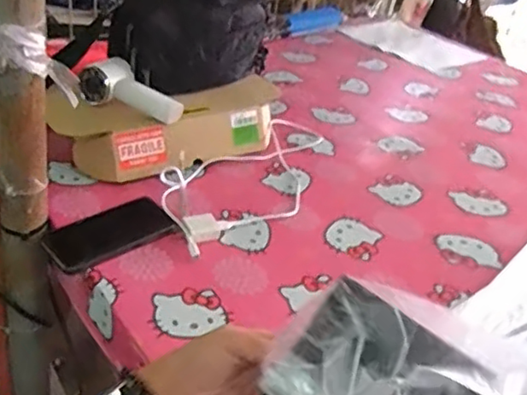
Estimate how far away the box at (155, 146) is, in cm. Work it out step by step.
Endpoints: (48, 136), (269, 126)
Actual size ≈ 34.0 cm
Apparent size = sqrt((269 - 48)^2 + (136 - 126)^2) = 221 px
Focal length ≈ 620 px
Depth = focal length * actual size / apparent size = 620 * 34.0 / 221 = 95.4 cm
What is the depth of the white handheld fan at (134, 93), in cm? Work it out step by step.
Endpoints: (77, 77), (183, 105)
Actual size ≈ 16.2 cm
Apparent size = sqrt((183 - 77)^2 + (105 - 77)^2) = 110 px
Depth = focal length * actual size / apparent size = 620 * 16.2 / 110 = 91.3 cm
